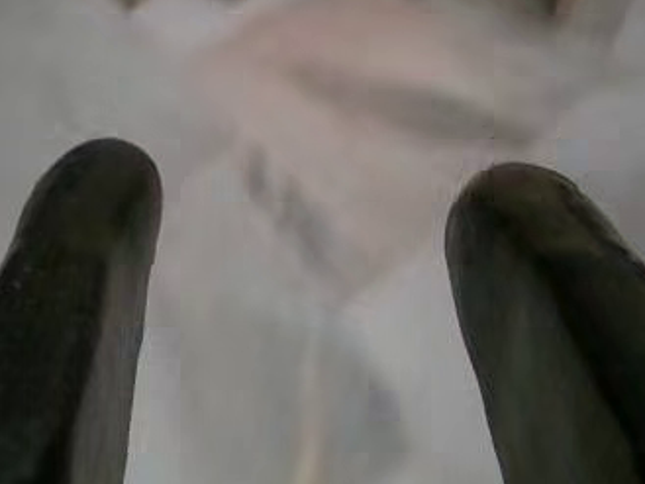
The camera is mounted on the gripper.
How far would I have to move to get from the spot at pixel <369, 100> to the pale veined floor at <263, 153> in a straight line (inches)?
5.0 inches.

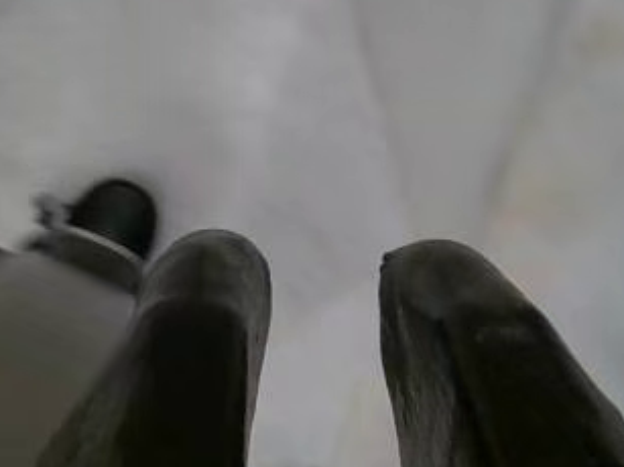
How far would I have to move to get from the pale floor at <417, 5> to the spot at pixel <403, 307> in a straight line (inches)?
22.9 inches.

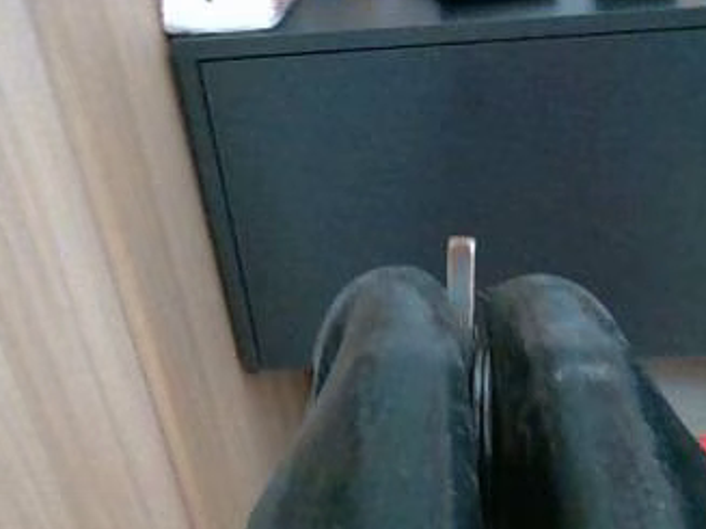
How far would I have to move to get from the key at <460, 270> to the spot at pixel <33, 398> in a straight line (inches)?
26.5 inches.

